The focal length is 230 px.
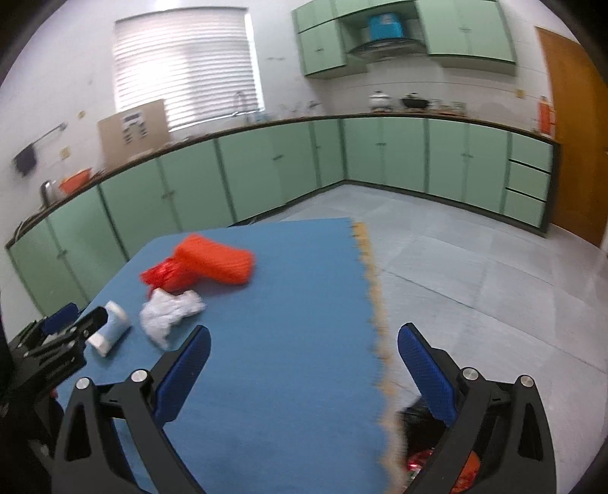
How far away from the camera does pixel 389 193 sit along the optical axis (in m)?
2.09

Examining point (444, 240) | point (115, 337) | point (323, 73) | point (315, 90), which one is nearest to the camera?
point (115, 337)

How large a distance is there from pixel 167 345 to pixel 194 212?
4.776ft

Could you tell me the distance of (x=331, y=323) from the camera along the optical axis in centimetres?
24.5

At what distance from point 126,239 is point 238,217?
0.87 metres

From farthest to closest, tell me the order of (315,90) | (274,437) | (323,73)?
(315,90) → (323,73) → (274,437)

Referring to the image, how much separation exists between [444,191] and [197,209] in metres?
1.97

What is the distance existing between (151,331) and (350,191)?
7.351 ft

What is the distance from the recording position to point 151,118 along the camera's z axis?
45.82 inches

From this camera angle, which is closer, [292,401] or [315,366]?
[292,401]

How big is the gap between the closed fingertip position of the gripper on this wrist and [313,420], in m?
0.10

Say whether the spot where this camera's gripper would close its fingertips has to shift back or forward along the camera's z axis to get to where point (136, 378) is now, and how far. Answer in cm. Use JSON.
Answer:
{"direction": "back", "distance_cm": 6.9}

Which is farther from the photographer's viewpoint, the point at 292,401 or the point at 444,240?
the point at 444,240

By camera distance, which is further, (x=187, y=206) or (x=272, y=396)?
(x=187, y=206)

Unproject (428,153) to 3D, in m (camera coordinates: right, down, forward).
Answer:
(1.036, -0.888, 1.620)

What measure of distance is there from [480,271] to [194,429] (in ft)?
4.32

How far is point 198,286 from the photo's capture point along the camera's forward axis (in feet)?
1.11

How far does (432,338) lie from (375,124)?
6.271 ft

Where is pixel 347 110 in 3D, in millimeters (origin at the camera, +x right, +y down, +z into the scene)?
(535, -1880, 2483)

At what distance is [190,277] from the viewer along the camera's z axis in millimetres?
328

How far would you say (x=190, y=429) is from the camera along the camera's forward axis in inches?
5.98

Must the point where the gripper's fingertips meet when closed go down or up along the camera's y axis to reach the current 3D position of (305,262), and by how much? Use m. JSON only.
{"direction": "up", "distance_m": 0.031}

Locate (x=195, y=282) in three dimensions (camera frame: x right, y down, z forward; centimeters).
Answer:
(-17.6, 3.8, 34.7)

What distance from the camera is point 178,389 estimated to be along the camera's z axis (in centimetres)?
7.2

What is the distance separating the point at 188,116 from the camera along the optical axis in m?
1.59

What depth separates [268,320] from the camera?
0.26 m

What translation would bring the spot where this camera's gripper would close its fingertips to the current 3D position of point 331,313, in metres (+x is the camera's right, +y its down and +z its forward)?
(0.029, 0.024, 0.127)
